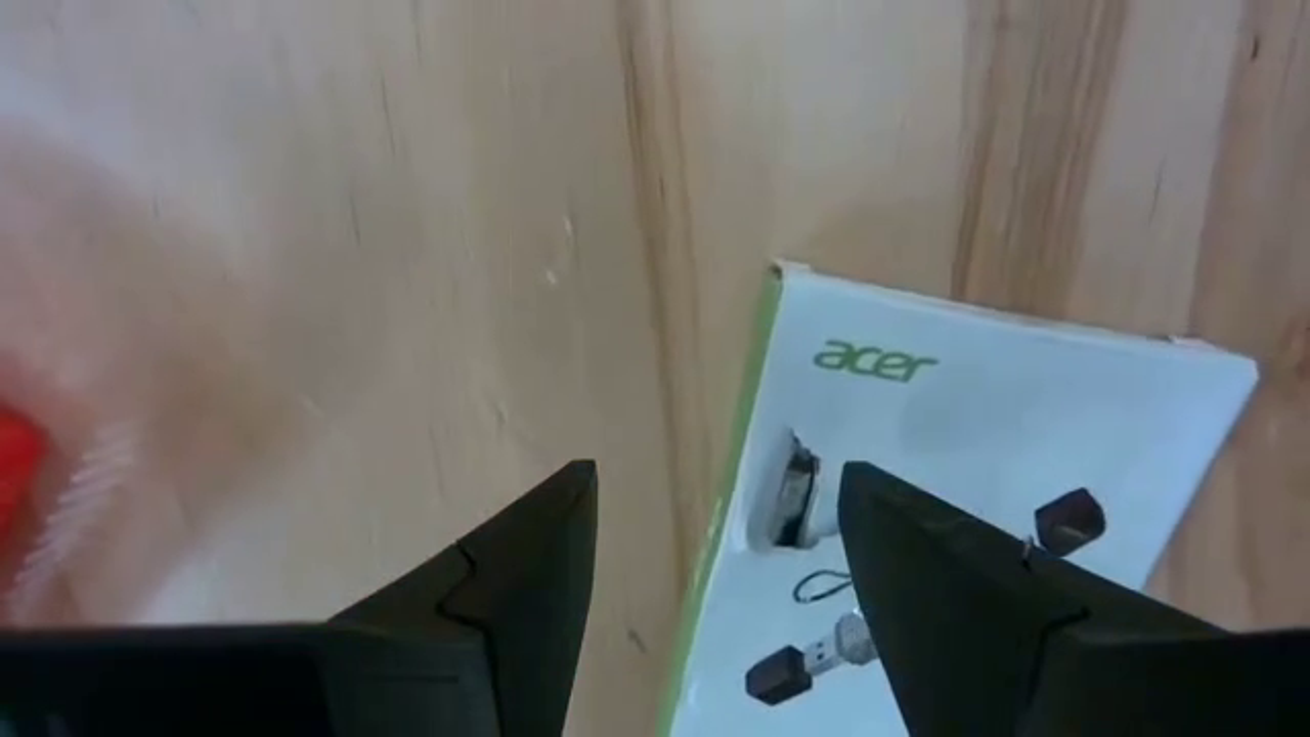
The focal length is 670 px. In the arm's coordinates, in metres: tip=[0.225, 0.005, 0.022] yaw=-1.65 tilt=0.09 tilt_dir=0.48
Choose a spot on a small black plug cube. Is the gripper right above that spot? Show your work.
Small black plug cube: at (780, 678)
Going straight down, the gripper lands at: (714, 405)
Gap right in the image ≈ 0.017 m
Gap up in the image ≈ -0.065 m
Image right, in the arm's axes = (cos(yaw), sin(yaw)) = (cos(-1.65), sin(-1.65)) = (-0.079, -0.997)
Image up, in the arm's axes = (-sin(yaw), cos(yaw)) = (0.997, -0.079)
Move = gap right × image right + gap up × image up = 0.017 × (-0.079, -0.997) + (-0.065) × (0.997, -0.079) = (-0.066, -0.012) m
New position = tip + move = (0.225, 0.005) + (-0.066, -0.012) = (0.159, -0.007) m
Distance to move = √((-0.066)² + (-0.012)²) = 0.067 m
Lined up (within 0.02 m)? 0.067 ≥ 0.02, so no
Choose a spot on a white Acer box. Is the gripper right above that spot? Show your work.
White Acer box: at (1008, 408)
Going straight down, the gripper lands at: (714, 405)
Gap right in the image ≈ 0.061 m
Gap up in the image ≈ 0.004 m
Image right, in the arm's axes = (cos(yaw), sin(yaw)) = (cos(-1.65), sin(-1.65)) = (-0.079, -0.997)
Image up, in the arm's axes = (-sin(yaw), cos(yaw)) = (0.997, -0.079)
Move = gap right × image right + gap up × image up = 0.061 × (-0.079, -0.997) + 0.004 × (0.997, -0.079) = (-0.001, -0.061) m
New position = tip + move = (0.225, 0.005) + (-0.001, -0.061) = (0.224, -0.056) m
Distance to move = √((-0.001)² + (-0.061)²) = 0.061 m
Lined up (within 0.02 m)? 0.061 ≥ 0.02, so no
